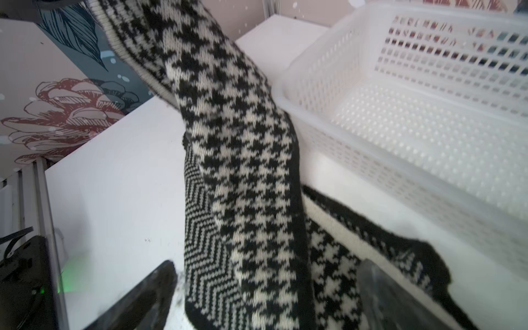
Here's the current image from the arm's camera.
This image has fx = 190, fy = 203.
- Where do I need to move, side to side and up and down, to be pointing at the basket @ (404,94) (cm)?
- You'd go 24.2 cm right and 4.5 cm up.
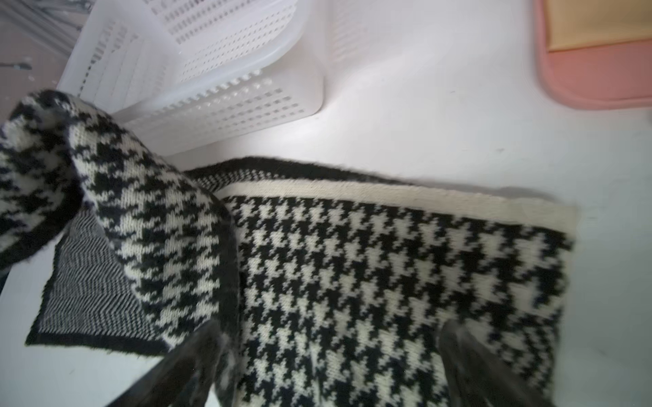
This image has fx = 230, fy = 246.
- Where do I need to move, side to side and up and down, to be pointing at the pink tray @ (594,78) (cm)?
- You'd go 18.8 cm right and 8.9 cm up.
